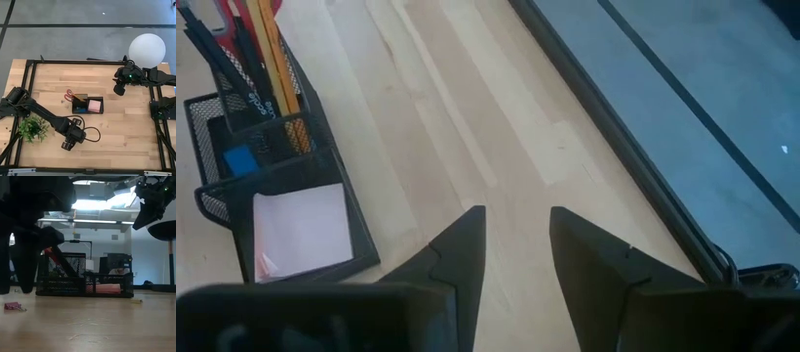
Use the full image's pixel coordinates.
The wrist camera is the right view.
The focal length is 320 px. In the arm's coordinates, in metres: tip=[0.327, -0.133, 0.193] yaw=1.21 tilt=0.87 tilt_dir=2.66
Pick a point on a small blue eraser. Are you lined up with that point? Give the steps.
Small blue eraser: at (239, 161)
Going straight down, the gripper lands at: (471, 301)
Gap right in the image ~ -0.209 m
Gap up in the image ~ 0.106 m
Image right, in the arm's axes = (cos(yaw), sin(yaw)) = (cos(1.21), sin(1.21)) = (0.353, 0.936)
Image up, in the arm's axes = (-sin(yaw), cos(yaw)) = (-0.936, 0.353)
Move = gap right * image right + gap up * image up = -0.209 * (0.353, 0.936) + 0.106 * (-0.936, 0.353) = (-0.173, -0.158) m
Goal = tip + move = (0.327, -0.133) + (-0.173, -0.158) = (0.154, -0.291) m
Distance to move = sqrt((-0.173)**2 + (-0.158)**2) = 0.234 m
Lined up (within 0.02 m)? 0.234 >= 0.02, so no
